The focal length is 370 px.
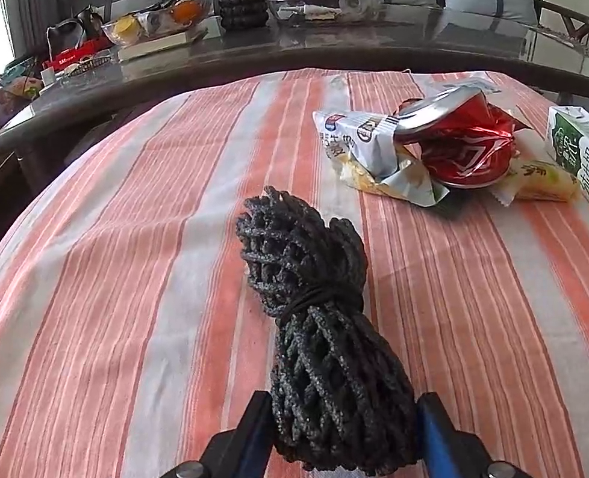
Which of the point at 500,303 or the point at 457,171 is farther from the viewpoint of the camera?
the point at 457,171

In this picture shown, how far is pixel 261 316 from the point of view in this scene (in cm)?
17.1

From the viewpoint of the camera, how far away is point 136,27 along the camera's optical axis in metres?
0.598

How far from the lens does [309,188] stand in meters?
0.246

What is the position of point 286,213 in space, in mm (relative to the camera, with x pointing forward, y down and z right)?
(153, -10, -3)

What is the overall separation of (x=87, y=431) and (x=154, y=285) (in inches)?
3.41

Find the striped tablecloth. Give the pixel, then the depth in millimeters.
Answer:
(110,307), 186 millimeters

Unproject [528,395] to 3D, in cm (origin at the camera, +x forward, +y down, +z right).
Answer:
(12.3, 6.4, 9.8)

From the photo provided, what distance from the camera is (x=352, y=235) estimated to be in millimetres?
154

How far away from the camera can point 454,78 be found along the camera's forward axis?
418 millimetres

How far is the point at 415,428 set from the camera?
94 millimetres

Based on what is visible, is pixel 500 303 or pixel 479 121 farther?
pixel 479 121

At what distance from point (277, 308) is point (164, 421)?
70 millimetres

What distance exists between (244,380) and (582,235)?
22.9cm

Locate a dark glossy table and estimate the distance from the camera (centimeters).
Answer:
(350, 48), 46.5 centimeters

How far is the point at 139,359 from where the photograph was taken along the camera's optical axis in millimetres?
159

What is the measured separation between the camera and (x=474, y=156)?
201 millimetres

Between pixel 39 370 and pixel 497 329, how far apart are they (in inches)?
9.43

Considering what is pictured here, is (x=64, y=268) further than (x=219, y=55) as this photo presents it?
No

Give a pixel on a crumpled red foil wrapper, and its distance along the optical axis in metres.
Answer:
(462, 151), 0.212 metres
